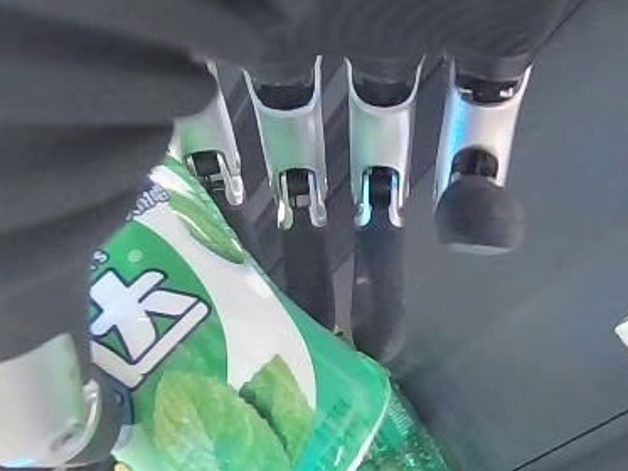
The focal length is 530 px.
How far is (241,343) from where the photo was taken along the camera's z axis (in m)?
0.116

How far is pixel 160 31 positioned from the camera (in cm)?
6.0

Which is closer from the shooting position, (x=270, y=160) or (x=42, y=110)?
(x=42, y=110)

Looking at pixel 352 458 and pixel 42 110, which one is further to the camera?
pixel 352 458

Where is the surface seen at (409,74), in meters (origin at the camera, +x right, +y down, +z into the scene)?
(0.025, -0.041, 0.133)

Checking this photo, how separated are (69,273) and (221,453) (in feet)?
0.181

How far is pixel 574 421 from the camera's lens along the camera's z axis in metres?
0.471

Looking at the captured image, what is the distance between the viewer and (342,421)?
11.4 centimetres

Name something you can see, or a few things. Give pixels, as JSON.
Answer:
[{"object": "green-and-white can", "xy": [233, 419]}]

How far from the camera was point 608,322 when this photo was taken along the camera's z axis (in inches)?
17.43

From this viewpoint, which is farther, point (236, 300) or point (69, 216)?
point (236, 300)

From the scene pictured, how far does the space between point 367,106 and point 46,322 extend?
0.099m

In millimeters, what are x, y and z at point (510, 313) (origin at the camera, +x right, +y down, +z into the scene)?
(194, 78, 503)

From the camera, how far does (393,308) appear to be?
6.22 inches

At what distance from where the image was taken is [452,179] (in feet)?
0.459

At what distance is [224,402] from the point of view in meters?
0.112

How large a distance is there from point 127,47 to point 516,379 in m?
0.524

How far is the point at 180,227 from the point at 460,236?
0.067 m
